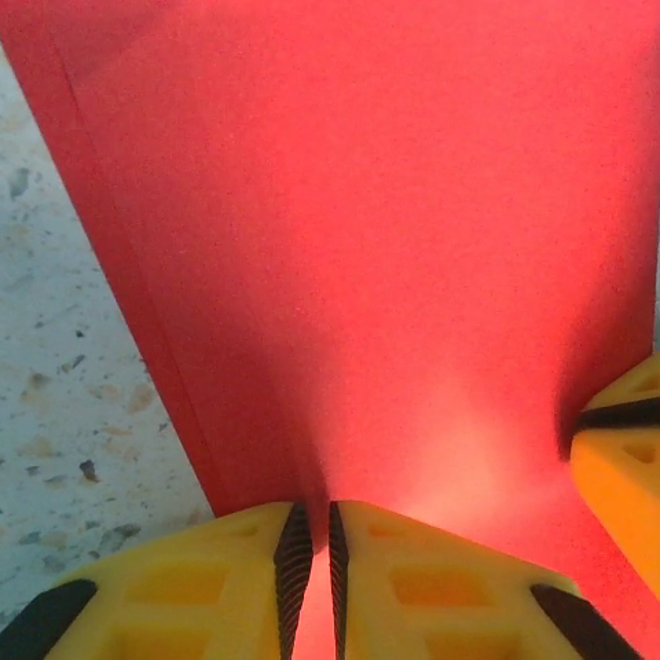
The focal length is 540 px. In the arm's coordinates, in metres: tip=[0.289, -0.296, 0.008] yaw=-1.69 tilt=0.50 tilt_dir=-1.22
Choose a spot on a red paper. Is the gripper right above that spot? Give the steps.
Red paper: pixel (369, 219)
Where the gripper would land: (311, 525)
Error right in the picture ≈ 0.010 m
Error up in the picture ≈ 0.052 m
Picture right, in the arm's axes = (cos(yaw), sin(yaw)) = (cos(-1.69), sin(-1.69)) = (-0.119, -0.993)
Picture up, in the arm's axes = (-sin(yaw), cos(yaw)) = (0.993, -0.119)
Move = error right · picture right + error up · picture up = 0.010 · (-0.119, -0.993) + 0.052 · (0.993, -0.119) = (0.050, -0.016) m
New position = tip + move = (0.289, -0.296) + (0.050, -0.016) = (0.339, -0.312) m
Distance to move = √(0.050² + (-0.016)²) = 0.052 m
Lined up (within 0.02 m)? 0.052 ≥ 0.02, so no
